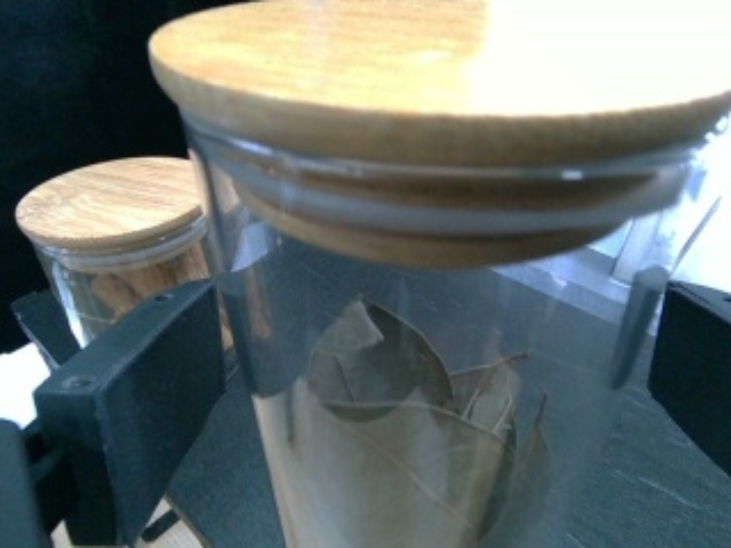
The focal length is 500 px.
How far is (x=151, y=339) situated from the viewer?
7.4 cm

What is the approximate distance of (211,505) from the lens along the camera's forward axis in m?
0.174

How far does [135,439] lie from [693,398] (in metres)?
0.090

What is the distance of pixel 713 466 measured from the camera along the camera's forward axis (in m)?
0.175

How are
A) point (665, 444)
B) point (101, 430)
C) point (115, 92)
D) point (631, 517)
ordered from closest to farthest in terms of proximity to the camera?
point (101, 430), point (631, 517), point (665, 444), point (115, 92)

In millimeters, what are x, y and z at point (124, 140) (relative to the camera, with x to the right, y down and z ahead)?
(-539, -300, 1135)

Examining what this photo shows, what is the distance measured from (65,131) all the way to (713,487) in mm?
1205

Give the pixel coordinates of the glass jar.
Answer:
(446, 377)

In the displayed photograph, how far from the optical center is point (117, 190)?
0.612ft

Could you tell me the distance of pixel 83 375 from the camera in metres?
0.065

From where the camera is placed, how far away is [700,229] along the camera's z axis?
185.5 cm

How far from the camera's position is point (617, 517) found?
0.532 ft

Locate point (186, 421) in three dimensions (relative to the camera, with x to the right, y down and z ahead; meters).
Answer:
(-0.030, 0.025, 0.085)

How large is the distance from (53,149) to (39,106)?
8.9 centimetres

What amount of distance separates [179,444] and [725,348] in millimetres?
90

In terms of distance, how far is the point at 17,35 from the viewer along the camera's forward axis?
0.926 metres

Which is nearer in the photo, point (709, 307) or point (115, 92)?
point (709, 307)

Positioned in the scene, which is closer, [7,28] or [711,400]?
[711,400]
